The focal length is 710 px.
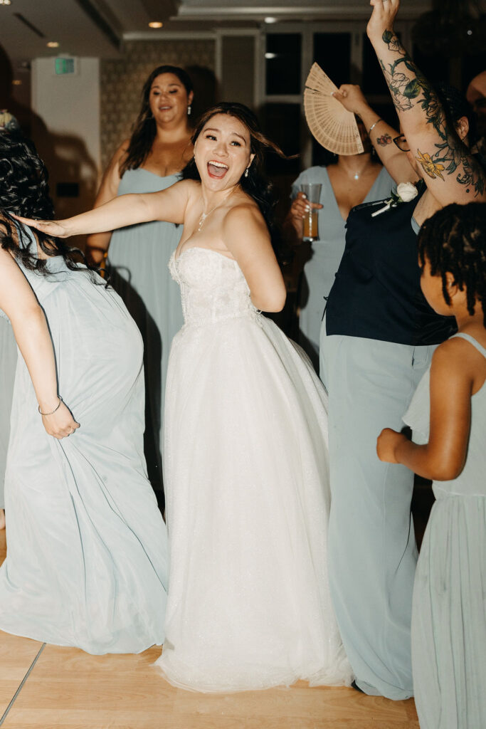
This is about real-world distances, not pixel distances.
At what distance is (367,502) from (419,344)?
45 centimetres

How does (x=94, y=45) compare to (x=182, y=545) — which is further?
(x=94, y=45)

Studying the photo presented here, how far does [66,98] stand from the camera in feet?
25.4

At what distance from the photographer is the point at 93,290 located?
7.37ft

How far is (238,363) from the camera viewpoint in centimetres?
208

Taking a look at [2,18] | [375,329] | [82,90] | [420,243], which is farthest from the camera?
[82,90]

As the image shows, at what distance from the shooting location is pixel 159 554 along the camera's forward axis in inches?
89.6

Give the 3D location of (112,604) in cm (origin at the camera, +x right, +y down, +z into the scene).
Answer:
(-40, 73, 214)

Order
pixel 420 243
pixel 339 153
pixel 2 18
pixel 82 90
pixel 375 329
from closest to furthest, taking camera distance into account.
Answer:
pixel 420 243
pixel 375 329
pixel 339 153
pixel 2 18
pixel 82 90

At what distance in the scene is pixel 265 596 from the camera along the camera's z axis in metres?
1.99

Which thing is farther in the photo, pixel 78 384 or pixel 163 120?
pixel 163 120

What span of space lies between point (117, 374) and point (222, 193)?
671 mm

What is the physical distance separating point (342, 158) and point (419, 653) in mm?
2278

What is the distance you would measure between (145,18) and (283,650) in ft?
21.4

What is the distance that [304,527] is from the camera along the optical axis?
2.03 m

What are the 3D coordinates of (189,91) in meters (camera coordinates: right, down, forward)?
(-0.26, -1.32, 3.43)

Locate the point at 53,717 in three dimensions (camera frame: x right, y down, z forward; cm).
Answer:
(-49, 92, 184)

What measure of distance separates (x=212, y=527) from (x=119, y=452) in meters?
0.43

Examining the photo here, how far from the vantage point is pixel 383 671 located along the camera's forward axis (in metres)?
1.94

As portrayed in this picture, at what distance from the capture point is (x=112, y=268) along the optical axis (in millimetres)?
3455

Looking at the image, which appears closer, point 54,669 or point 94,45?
point 54,669

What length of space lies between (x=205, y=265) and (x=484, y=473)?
1051 mm

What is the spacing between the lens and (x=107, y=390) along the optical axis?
2211 millimetres
